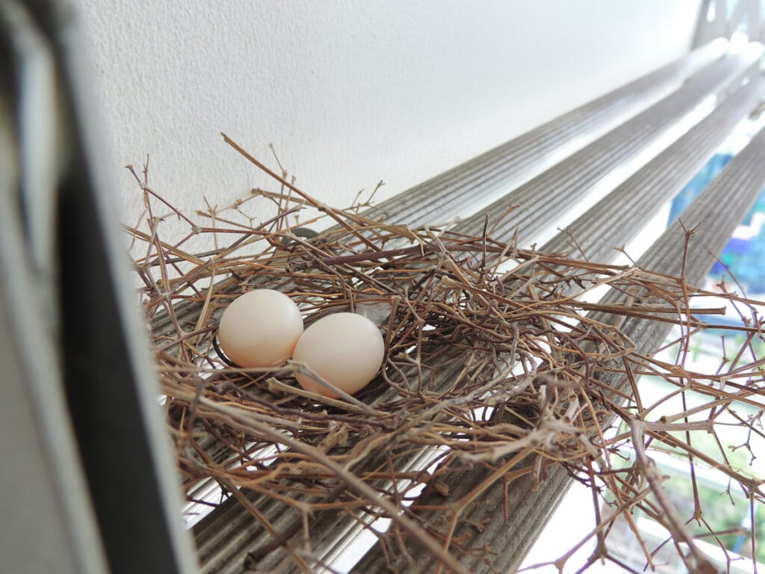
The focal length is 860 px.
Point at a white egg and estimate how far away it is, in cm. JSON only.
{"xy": [340, 353], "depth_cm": 24.2}
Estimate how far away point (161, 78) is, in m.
0.339
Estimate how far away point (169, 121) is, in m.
0.347
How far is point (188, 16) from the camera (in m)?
0.344
